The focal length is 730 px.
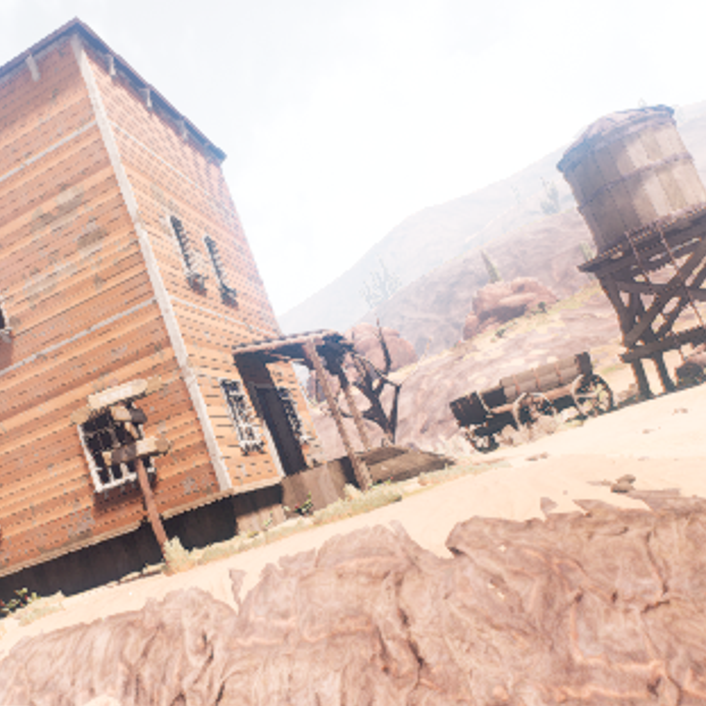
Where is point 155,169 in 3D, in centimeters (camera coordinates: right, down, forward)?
(-461, -423, 1648)

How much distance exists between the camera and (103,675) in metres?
7.44

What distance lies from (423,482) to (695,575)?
4.69 meters

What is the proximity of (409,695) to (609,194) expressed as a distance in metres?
15.2

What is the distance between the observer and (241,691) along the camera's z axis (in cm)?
666

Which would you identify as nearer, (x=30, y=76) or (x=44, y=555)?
(x=44, y=555)

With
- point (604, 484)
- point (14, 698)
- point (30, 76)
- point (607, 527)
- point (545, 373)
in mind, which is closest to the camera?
point (607, 527)

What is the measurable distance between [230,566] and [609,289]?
1337cm

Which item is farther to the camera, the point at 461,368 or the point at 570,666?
the point at 461,368

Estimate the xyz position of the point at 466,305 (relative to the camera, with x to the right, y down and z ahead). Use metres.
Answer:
(9.49, -4.07, 69.12)

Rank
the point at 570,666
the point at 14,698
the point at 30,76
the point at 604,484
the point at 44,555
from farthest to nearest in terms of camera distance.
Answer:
the point at 30,76, the point at 44,555, the point at 14,698, the point at 604,484, the point at 570,666

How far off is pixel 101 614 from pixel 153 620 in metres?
1.04

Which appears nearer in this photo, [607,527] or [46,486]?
[607,527]

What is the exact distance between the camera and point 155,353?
1385cm

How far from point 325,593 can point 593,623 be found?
2.40 m

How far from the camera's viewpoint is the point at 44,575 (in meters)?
14.0

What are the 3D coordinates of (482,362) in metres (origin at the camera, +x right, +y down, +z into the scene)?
(5.48, 0.52, 34.67)

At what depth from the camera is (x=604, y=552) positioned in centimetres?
637

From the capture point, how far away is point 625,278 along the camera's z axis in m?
20.7

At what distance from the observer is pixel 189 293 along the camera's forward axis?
15.4 metres

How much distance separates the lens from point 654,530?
6.41 meters

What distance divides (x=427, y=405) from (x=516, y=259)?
122ft

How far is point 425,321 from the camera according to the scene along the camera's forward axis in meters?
71.8
